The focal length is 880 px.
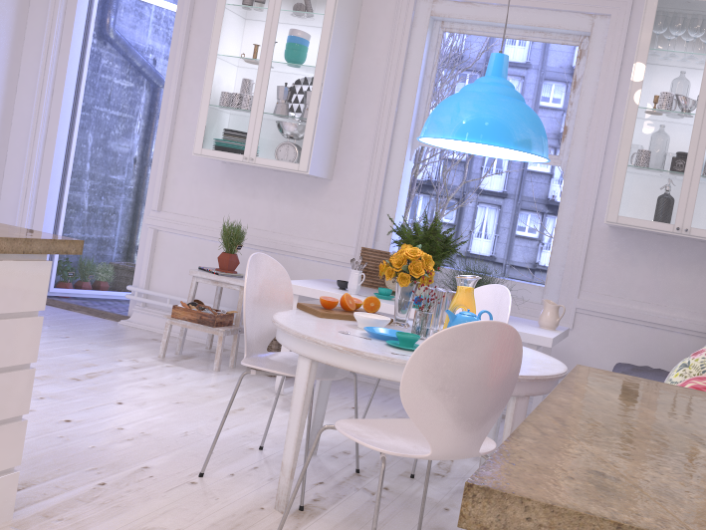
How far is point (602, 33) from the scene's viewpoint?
17.2 ft

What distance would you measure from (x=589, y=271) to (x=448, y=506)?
89.0 inches

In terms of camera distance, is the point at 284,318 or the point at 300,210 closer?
the point at 284,318

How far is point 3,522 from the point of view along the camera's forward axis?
2.64 m

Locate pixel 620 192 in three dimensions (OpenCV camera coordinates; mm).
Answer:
(1471, -397, 4783)

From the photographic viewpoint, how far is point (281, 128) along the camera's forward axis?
5487 mm

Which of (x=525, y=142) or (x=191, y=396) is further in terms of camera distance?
(x=191, y=396)

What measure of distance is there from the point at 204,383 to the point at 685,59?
10.3 feet

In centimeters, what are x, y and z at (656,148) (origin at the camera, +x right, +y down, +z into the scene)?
(165, -63, 472)

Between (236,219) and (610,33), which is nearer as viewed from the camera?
(610,33)

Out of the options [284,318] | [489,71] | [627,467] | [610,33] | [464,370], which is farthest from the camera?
[610,33]

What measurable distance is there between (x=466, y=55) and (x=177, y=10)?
2.10 meters

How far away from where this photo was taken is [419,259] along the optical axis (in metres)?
3.61

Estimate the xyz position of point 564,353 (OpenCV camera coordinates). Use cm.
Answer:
(127, 53, 528)

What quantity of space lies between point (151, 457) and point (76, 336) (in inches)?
92.5

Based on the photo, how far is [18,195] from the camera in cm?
666

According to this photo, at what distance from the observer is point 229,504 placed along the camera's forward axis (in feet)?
10.1

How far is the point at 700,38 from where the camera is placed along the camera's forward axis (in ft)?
15.2

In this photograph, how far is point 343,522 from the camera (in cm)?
308

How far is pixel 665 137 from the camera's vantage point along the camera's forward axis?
15.4 feet

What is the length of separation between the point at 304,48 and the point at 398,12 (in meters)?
0.68

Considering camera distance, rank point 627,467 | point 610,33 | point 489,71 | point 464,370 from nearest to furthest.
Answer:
point 627,467 < point 464,370 < point 489,71 < point 610,33

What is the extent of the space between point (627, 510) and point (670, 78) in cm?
431
